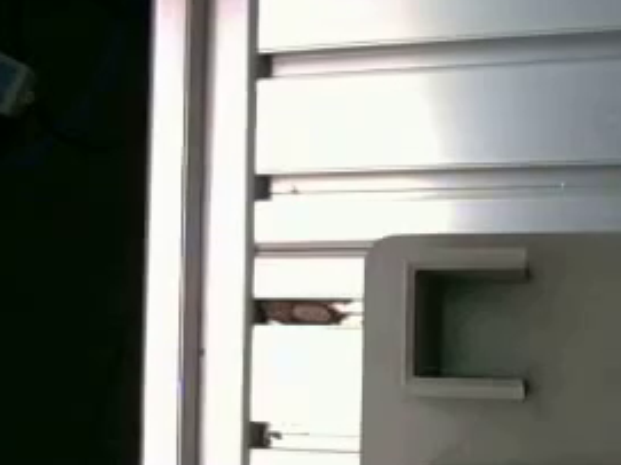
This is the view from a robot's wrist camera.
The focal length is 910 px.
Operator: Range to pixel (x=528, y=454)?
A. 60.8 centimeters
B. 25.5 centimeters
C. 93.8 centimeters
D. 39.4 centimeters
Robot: B.
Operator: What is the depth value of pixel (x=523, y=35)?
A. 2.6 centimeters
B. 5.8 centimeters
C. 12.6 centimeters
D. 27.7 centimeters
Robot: D.
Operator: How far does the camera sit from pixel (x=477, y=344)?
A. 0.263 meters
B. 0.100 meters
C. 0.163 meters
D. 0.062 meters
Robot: A.
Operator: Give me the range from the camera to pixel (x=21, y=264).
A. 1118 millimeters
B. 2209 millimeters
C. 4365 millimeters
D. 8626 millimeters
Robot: A.
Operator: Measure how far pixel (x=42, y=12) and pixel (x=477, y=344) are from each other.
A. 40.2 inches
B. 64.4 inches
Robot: A.
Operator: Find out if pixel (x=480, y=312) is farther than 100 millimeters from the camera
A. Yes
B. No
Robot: A.
